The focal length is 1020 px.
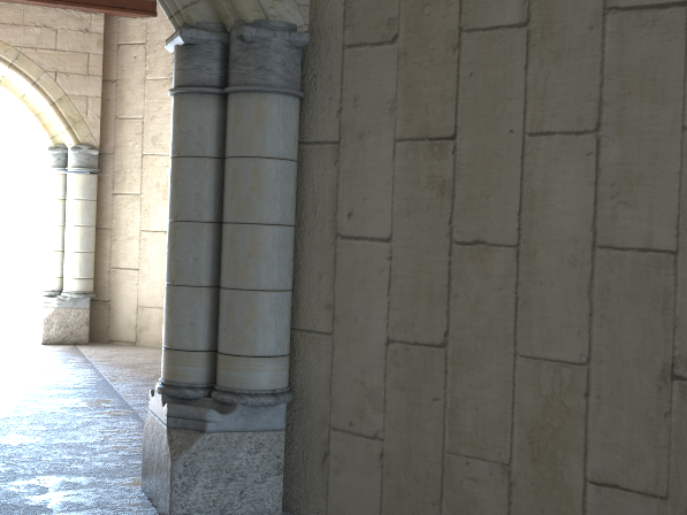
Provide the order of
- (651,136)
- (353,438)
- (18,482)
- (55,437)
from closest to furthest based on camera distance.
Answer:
(651,136) < (353,438) < (18,482) < (55,437)

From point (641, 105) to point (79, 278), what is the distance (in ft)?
22.7

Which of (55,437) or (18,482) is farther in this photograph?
(55,437)

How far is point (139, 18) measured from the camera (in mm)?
9150

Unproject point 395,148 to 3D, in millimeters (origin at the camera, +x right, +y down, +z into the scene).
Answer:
(175, -367, 3447)

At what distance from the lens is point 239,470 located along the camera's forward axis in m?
3.55

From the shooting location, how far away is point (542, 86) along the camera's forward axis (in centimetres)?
308

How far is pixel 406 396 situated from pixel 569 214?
839mm

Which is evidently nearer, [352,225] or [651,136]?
[651,136]

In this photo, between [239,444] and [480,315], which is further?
[239,444]

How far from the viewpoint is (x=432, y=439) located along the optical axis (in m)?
3.33

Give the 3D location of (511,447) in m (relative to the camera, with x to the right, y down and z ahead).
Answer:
(0.52, 0.59, 3.13)

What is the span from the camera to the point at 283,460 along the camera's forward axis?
361cm

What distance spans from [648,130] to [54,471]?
9.09ft

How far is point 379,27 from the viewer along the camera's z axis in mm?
3502

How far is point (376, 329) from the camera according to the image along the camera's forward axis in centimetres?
349

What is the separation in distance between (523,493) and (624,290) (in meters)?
0.71

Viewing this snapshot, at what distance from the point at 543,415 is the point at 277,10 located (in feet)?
5.46

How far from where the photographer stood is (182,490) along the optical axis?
3.48 meters

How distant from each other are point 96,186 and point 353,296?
6.03 m

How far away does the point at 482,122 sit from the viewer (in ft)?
10.6

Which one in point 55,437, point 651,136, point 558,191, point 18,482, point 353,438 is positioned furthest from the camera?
point 55,437

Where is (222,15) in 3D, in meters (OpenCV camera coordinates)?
(-0.43, -0.86, 3.63)
